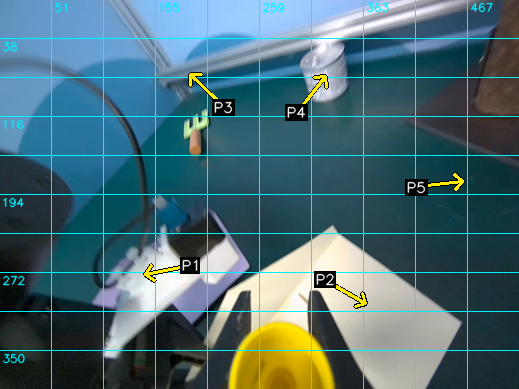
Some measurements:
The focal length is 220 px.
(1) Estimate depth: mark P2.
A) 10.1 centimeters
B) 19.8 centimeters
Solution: B)
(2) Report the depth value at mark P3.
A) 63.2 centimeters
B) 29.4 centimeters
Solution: A)
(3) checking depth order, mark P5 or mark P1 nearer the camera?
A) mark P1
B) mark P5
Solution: A)
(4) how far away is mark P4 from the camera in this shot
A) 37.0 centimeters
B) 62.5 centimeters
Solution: A)
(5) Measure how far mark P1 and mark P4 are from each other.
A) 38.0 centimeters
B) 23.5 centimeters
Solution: A)
